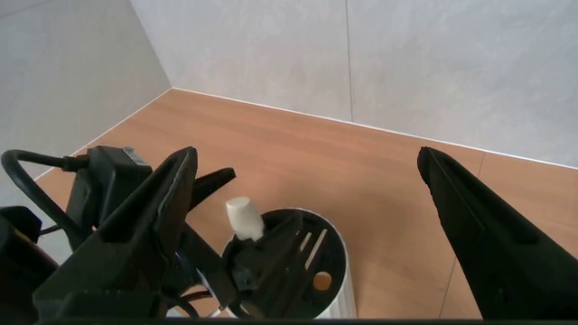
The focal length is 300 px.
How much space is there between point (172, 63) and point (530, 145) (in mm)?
1116

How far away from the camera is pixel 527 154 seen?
60.0 cm

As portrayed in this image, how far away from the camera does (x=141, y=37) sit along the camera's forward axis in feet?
3.394

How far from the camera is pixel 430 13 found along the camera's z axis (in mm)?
534

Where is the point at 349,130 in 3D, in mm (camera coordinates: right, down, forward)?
(157, -85, 785)

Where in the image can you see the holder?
(348, 284)

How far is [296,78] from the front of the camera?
82.1cm

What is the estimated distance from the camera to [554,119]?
53.5 centimetres

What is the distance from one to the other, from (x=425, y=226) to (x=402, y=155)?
18.5 centimetres

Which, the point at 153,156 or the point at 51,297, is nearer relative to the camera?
the point at 51,297

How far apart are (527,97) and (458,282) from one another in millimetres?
353

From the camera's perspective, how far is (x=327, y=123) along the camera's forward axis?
32.50 inches

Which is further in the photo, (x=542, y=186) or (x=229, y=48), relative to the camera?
(x=229, y=48)

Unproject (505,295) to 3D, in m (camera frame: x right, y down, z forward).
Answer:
(0.055, 0.034, 0.075)

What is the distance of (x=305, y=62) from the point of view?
0.764m

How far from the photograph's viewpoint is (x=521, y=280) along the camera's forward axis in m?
0.070

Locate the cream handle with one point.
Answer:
[244,217]

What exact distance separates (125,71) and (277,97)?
0.555m

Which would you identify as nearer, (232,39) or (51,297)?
(51,297)
